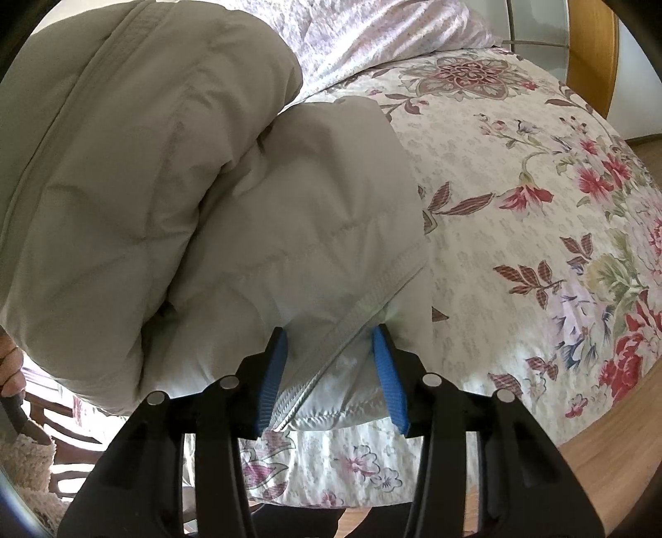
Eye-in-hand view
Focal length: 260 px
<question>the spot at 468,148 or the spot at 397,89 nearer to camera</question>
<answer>The spot at 468,148.</answer>
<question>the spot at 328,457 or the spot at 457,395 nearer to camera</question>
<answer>The spot at 457,395.</answer>
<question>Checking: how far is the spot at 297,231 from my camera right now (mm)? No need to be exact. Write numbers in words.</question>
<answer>One hundred twenty-eight millimetres.</answer>
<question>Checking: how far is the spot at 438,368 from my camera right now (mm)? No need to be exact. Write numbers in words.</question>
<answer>One hundred twenty-four millimetres.</answer>
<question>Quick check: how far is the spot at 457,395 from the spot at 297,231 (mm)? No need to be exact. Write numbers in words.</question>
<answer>One hundred three millimetres.</answer>
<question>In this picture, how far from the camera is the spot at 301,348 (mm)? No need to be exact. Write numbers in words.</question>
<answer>One hundred twenty-two millimetres.</answer>
